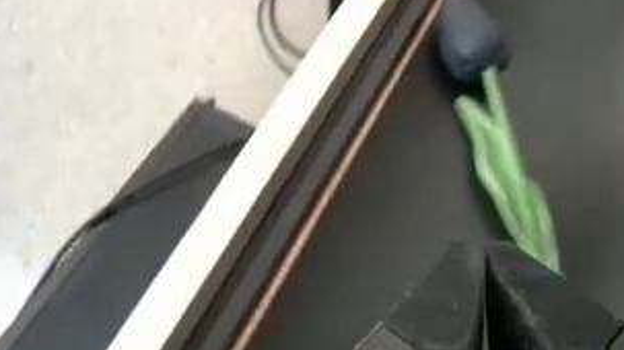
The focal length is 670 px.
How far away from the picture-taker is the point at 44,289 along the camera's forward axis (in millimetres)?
663

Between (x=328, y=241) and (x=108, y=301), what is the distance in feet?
1.287

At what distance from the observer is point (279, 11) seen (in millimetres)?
1422

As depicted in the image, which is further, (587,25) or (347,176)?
(587,25)

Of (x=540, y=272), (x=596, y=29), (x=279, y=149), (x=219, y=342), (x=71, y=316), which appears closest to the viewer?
(x=540, y=272)

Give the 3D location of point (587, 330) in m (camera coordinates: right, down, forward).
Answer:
(0.030, 0.017, 0.069)

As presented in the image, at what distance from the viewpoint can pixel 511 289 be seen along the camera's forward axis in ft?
0.272

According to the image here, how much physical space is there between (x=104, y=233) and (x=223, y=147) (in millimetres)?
137

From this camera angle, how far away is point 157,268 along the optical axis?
63.2 cm

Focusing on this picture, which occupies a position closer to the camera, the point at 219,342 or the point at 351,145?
the point at 219,342

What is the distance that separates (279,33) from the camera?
1.397 m

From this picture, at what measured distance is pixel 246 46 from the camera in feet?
4.540

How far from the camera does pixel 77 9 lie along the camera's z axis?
1.427 metres

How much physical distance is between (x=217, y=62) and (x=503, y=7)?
106.4cm

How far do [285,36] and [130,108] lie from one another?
33.2cm

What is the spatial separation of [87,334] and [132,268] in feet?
0.215

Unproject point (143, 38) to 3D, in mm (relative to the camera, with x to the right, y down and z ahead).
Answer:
(-328, -274, 1392)

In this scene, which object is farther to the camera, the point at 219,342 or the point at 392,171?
the point at 392,171

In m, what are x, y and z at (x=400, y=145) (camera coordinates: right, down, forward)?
(0.042, -0.014, 0.311)

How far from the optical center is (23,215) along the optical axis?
122.3cm

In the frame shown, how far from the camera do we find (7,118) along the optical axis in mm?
1311

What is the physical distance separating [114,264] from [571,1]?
469mm

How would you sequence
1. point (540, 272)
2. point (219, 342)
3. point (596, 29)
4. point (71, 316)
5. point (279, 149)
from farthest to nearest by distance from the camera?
point (71, 316) > point (596, 29) > point (279, 149) > point (219, 342) > point (540, 272)
